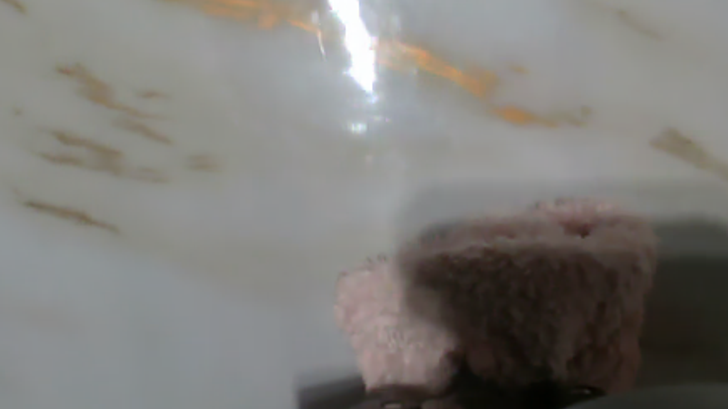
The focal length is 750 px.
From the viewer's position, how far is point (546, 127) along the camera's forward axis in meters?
0.22

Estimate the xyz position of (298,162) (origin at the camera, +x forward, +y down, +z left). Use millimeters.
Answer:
(221, -12, 19)

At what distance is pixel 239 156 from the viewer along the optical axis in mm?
221

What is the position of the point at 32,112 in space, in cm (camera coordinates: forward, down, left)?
(22.2, -2.7, 9.7)

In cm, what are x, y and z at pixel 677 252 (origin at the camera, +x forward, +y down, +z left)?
(21.8, 1.4, -9.1)

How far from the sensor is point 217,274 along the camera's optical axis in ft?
0.73

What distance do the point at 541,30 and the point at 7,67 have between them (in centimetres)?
15.5

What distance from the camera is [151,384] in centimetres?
22.7

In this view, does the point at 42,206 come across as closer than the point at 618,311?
No

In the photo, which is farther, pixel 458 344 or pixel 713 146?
pixel 713 146

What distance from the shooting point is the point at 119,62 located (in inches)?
8.67

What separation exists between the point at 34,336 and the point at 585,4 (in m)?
0.19

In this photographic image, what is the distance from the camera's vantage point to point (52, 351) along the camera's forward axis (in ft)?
0.75

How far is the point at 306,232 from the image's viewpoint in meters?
0.22

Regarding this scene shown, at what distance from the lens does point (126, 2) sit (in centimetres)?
21.9

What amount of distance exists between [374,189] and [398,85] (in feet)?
0.10

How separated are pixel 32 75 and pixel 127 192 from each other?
43 millimetres

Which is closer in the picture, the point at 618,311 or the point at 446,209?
the point at 618,311

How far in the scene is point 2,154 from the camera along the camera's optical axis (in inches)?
8.79

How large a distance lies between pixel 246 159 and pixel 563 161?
0.302 ft

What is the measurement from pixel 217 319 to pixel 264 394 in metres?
0.03
